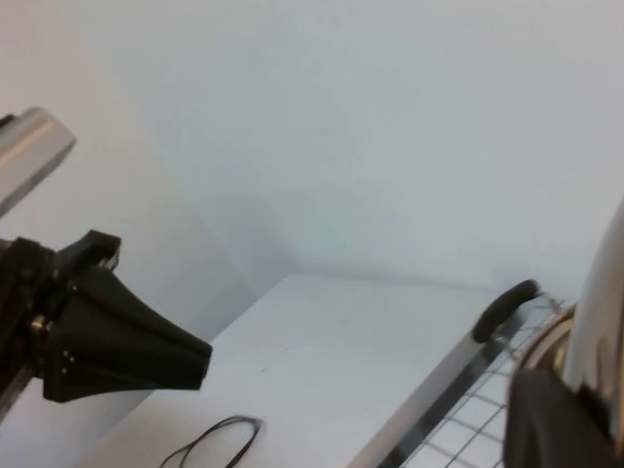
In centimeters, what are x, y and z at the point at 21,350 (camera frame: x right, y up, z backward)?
(-13.2, -5.3, -30.0)

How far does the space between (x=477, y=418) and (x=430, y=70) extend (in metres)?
0.395

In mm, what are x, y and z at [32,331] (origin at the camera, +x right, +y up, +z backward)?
(-127, -44, -300)

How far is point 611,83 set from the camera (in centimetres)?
60.7

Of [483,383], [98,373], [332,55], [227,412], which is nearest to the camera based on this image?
[98,373]

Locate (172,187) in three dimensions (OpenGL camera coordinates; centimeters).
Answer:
(-33.8, 11.4, -160.3)

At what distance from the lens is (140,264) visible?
1551mm

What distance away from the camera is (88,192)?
1.486 meters

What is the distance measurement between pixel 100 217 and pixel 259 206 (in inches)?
15.37

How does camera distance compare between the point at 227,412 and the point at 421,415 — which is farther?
the point at 227,412

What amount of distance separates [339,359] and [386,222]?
226mm

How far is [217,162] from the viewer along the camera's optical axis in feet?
4.555

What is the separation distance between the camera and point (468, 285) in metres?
0.973

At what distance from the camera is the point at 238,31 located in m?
1.027

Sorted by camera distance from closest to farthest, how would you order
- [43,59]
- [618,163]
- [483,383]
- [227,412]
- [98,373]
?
[98,373] → [618,163] → [483,383] → [227,412] → [43,59]

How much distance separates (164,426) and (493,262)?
61.7 cm

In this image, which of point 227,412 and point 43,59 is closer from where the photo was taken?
point 227,412

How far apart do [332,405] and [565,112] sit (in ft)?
1.602

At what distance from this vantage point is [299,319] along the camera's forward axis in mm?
1206

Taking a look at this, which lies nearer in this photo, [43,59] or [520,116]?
[520,116]

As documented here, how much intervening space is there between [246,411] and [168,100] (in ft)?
2.289

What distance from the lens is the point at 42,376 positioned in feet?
1.028

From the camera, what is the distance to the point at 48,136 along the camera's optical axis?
0.323 metres
